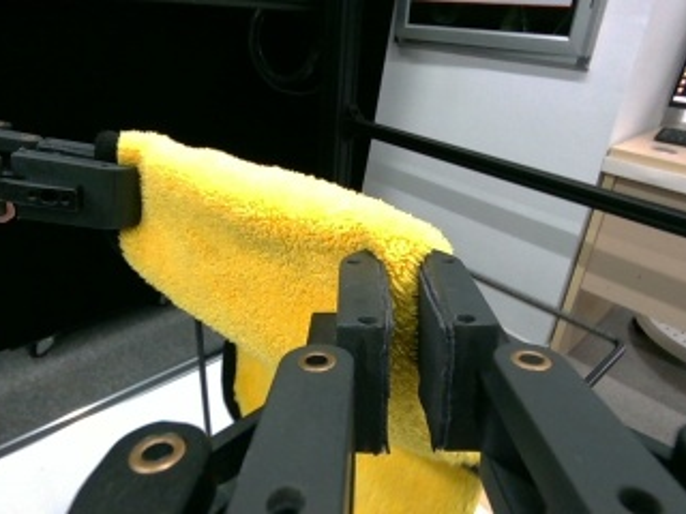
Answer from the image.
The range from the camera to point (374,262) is 10cm.
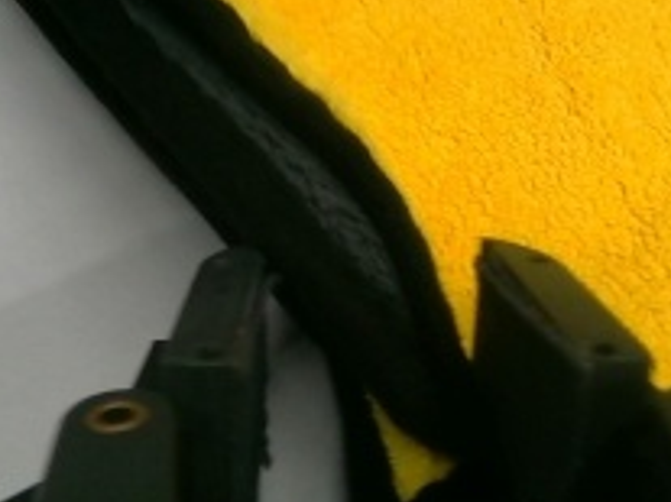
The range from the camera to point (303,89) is 10cm.
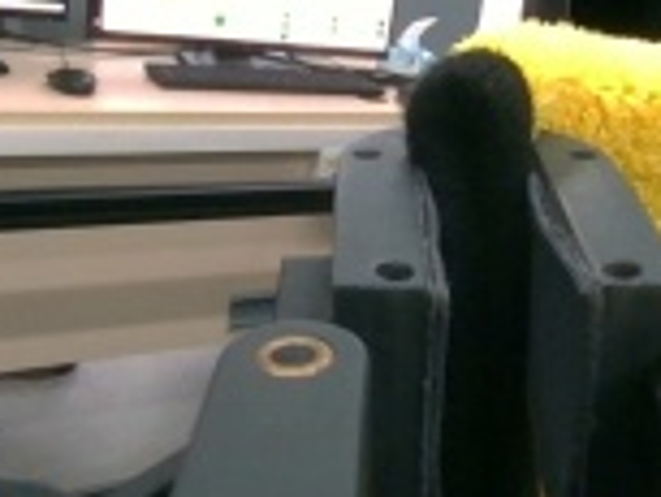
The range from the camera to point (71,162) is 136cm.
